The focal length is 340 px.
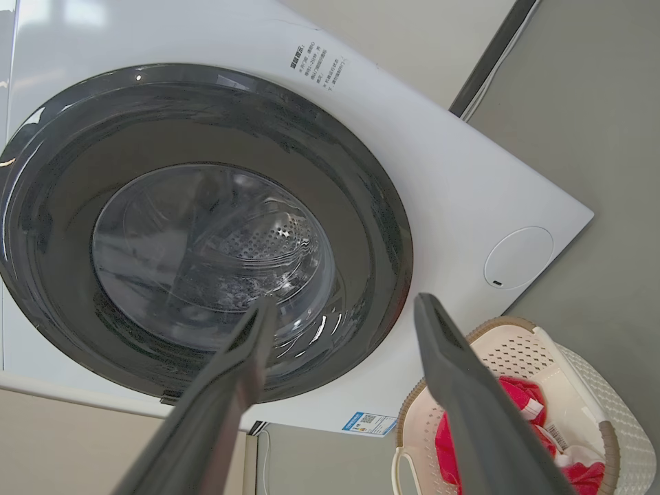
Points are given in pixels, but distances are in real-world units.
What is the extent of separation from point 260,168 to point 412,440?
45.3 cm

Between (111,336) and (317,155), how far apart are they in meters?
0.392

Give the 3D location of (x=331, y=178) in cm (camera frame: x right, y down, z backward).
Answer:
(0.2, -7.2, -35.7)

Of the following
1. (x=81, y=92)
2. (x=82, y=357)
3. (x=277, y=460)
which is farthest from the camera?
(x=277, y=460)

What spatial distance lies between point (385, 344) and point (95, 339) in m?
0.421

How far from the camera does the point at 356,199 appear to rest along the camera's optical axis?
37.3 cm

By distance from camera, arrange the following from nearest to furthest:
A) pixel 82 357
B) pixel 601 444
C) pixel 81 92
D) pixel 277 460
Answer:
pixel 81 92, pixel 601 444, pixel 82 357, pixel 277 460

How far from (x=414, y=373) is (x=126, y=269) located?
1.585ft

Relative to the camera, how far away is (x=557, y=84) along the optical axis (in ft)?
1.966

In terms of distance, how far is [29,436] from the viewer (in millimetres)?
1221

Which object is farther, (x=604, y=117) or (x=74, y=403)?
(x=74, y=403)

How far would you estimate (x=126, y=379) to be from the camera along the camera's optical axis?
499mm

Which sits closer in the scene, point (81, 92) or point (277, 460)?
point (81, 92)

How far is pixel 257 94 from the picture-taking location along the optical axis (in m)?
0.301

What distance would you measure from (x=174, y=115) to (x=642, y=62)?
0.646m

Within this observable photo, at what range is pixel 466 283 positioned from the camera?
48.7 cm

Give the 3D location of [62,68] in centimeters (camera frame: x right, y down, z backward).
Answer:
(-25.2, -16.9, -31.5)

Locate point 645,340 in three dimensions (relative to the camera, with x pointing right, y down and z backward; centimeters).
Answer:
(37.5, 11.1, -37.7)

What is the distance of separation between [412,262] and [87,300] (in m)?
0.433

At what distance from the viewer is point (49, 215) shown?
378 millimetres

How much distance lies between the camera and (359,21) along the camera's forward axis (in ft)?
2.217

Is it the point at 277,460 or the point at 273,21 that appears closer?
the point at 273,21

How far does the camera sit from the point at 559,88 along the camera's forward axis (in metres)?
0.596
